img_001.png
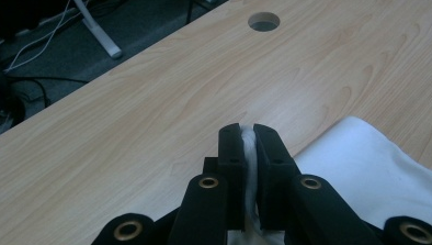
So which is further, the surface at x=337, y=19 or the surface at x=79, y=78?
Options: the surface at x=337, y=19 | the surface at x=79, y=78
the surface at x=79, y=78
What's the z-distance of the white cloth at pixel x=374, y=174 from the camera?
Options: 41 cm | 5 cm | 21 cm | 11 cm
21 cm
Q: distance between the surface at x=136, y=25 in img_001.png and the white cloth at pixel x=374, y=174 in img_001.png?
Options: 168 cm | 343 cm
168 cm
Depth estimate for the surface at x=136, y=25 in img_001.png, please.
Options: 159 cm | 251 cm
159 cm
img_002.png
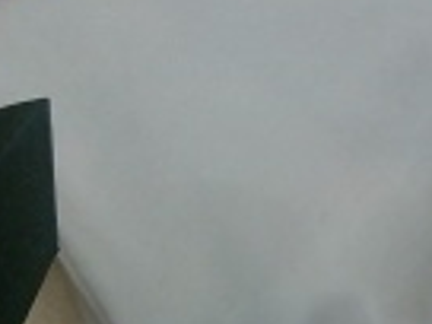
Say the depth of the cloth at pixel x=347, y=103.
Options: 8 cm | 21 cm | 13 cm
21 cm
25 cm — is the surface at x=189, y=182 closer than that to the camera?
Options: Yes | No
Yes
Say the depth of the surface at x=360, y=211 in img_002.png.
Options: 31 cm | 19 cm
19 cm
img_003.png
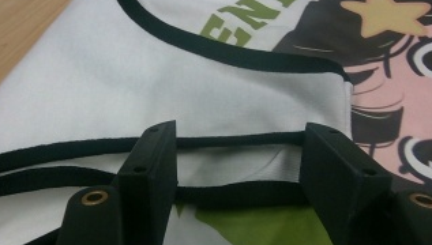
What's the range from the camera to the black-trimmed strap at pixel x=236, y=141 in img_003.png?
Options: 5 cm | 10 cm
10 cm
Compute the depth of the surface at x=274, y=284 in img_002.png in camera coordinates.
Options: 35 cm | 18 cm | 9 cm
18 cm
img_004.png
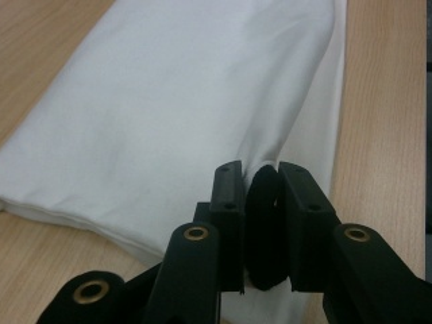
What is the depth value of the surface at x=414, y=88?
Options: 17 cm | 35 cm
17 cm
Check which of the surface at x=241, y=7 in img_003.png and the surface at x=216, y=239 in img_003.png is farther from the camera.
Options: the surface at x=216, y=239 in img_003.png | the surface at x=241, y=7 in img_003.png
the surface at x=241, y=7 in img_003.png
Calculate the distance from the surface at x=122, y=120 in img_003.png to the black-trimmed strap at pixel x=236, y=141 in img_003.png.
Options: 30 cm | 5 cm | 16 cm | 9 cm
5 cm
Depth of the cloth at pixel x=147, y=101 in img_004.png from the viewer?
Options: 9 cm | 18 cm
18 cm
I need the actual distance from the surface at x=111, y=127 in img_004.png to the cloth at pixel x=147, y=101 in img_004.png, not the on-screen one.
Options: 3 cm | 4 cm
3 cm
